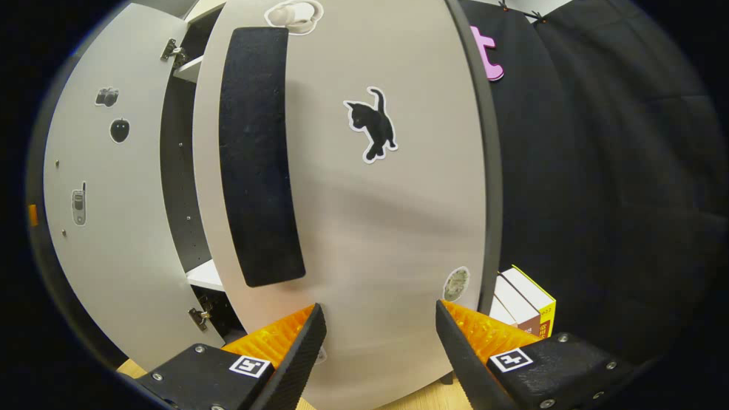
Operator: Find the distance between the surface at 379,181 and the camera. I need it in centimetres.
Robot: 15.6 centimetres
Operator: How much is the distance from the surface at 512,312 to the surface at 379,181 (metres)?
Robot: 0.320 metres
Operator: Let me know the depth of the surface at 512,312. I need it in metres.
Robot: 0.272 metres
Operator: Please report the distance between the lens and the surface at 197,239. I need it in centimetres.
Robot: 40.3 centimetres
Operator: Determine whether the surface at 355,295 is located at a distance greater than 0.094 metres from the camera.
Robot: Yes
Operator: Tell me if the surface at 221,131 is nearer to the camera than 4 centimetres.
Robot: No
